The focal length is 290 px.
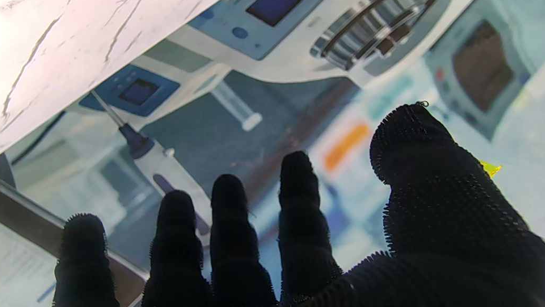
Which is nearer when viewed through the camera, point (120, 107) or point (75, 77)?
point (75, 77)

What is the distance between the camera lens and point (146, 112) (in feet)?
1.530

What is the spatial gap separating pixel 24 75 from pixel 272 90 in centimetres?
38.3

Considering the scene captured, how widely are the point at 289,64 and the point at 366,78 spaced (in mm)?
158

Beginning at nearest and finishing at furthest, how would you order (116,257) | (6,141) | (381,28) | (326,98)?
(6,141) < (116,257) < (326,98) < (381,28)

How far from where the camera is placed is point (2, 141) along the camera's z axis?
0.235m

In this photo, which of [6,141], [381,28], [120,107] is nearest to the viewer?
[6,141]

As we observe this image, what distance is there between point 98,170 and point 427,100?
0.631m

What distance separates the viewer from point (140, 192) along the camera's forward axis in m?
0.437

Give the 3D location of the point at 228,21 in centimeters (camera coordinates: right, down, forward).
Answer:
(-8.3, -24.4, 53.6)

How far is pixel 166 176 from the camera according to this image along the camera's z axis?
450mm

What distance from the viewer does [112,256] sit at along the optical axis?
407mm

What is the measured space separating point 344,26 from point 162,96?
38.3 cm

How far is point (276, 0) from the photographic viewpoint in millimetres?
570

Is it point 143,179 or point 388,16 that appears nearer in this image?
point 143,179

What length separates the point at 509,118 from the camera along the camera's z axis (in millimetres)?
684

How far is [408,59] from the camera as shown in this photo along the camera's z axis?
623 mm

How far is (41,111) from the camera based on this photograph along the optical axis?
0.242 meters

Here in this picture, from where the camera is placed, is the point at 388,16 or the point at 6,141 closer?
the point at 6,141

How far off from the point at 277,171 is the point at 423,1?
51.5 centimetres

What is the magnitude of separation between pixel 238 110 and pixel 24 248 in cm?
38.5

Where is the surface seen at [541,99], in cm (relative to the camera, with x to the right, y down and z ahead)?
(64.0, -12.8, 72.7)

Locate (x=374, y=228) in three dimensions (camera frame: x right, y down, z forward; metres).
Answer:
(0.181, 0.134, 0.523)
